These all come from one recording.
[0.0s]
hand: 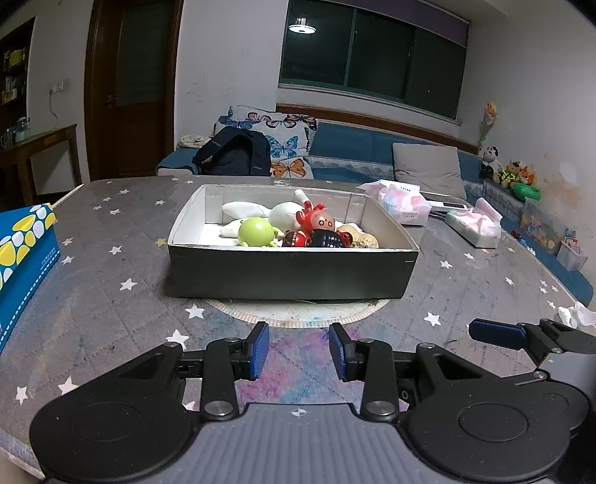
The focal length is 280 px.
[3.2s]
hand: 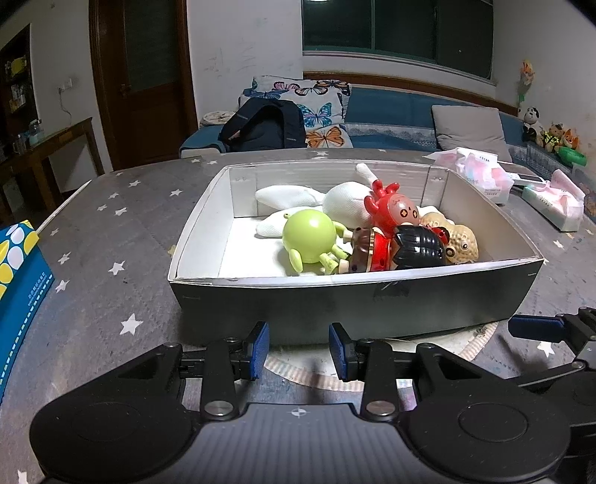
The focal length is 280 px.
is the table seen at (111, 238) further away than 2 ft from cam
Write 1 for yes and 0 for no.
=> 0
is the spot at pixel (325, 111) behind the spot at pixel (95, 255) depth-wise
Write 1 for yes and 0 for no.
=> 1
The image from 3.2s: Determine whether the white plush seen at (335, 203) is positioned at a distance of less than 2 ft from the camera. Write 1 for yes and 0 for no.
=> 1
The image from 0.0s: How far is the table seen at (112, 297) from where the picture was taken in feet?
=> 0.9
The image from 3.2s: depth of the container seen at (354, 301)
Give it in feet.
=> 0.5
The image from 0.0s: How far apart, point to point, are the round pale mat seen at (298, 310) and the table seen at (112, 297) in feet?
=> 0.7
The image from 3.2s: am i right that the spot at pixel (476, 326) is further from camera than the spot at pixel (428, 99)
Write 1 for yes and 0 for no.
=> 0
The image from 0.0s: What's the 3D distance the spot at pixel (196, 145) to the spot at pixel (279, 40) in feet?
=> 3.4
